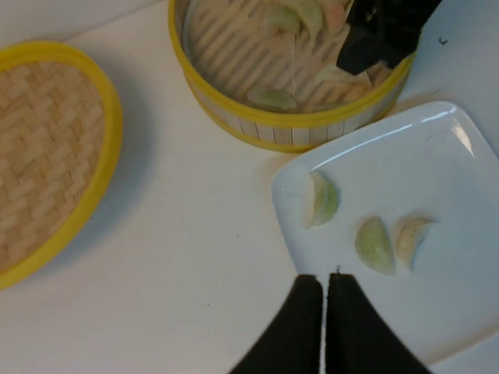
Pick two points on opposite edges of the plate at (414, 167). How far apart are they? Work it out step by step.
Real size ≈ 23.7 cm
Edge pixels: (354, 132), (472, 345)
Apparent size = √((472 − 354)² + (345 − 132)²) = 244 px
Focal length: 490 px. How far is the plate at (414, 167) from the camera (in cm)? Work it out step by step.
Distance = focal length × real size ÷ apparent size = 490 × 23.7 ÷ 244 = 47.6 cm
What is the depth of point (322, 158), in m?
0.51
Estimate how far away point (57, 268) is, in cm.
47.8
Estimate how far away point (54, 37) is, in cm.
55.7
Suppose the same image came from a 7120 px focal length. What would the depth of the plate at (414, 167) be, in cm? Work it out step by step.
Distance = focal length × real size ÷ apparent size = 7120 × 23.7 ÷ 244 = 691.6 cm
